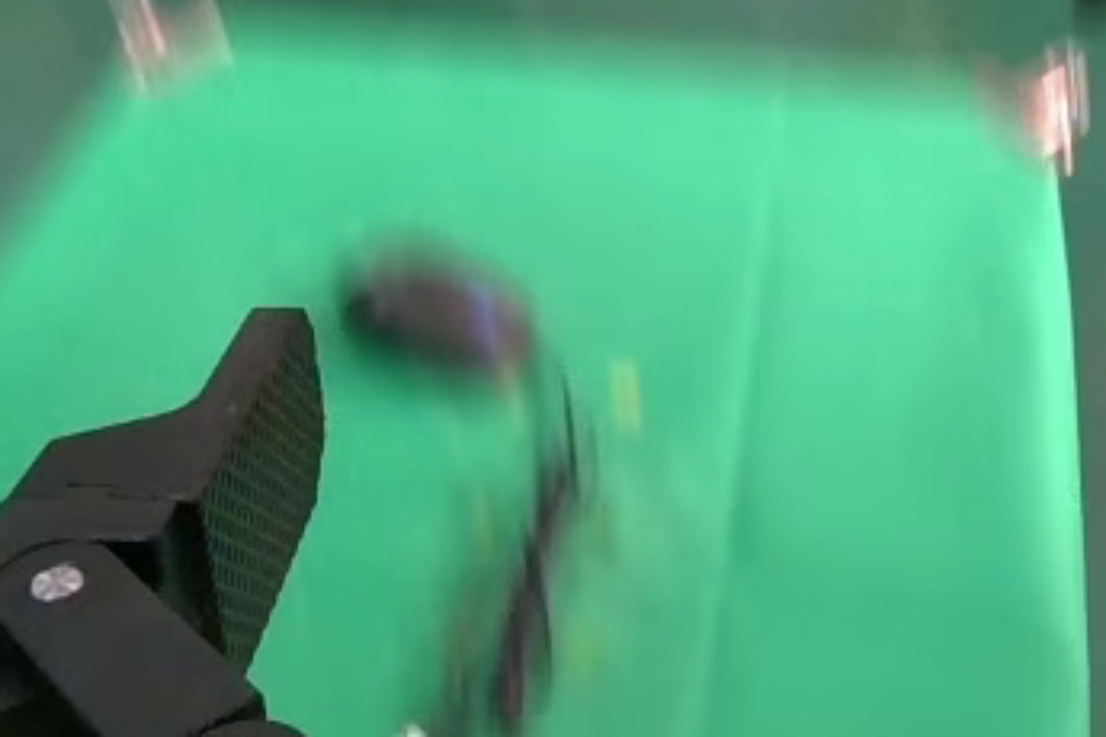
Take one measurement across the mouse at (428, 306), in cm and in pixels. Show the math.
Real span ~ 8.7 cm
Edges: (350, 280), (533, 341)
Apparent span = sqrt((533 - 350)**2 + (341 - 280)**2) = 193 px
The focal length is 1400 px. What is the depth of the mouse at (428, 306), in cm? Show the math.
Distance from the camera = focal length * real span / apparent span = 1400 * 8.7 / 193 = 63.1 cm
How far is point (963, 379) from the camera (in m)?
0.613
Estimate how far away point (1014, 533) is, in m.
0.566
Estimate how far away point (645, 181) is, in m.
0.693
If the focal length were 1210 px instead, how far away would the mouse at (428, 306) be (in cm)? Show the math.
Distance from the camera = focal length * real span / apparent span = 1210 * 8.7 / 193 = 54.5 cm
